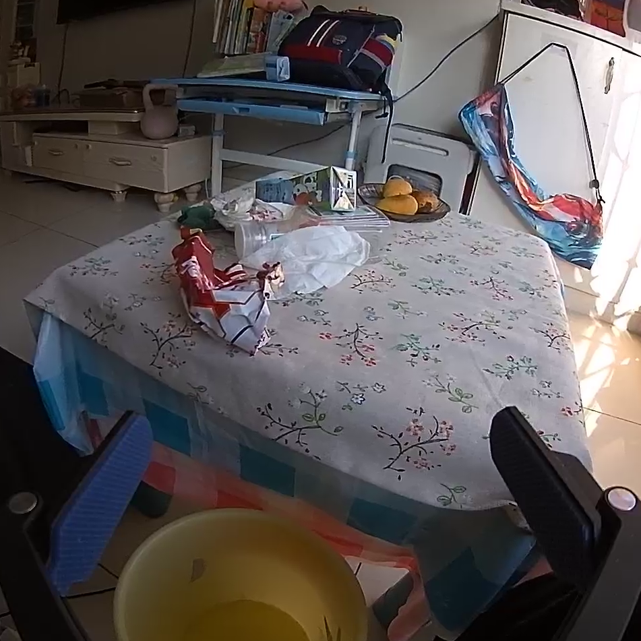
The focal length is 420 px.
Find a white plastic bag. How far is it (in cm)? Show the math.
Position in the image: (314, 255)
Edge pixels: (297, 229), (319, 291)
Apparent span = √((319 − 297)² + (291 − 229)²) = 66 px
True span ≈ 6.4 cm
Distance from the camera = focal length × true span ÷ apparent span = 420 × 6.4 ÷ 66 = 40.7 cm
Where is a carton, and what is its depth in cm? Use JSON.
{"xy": [314, 188], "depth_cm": 41.1}
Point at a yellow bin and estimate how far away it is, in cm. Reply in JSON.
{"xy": [240, 609], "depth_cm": 43.4}
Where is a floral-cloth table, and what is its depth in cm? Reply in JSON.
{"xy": [388, 360], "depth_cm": 30.6}
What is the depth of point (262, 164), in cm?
157.8
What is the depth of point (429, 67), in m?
1.353
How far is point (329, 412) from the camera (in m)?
0.265
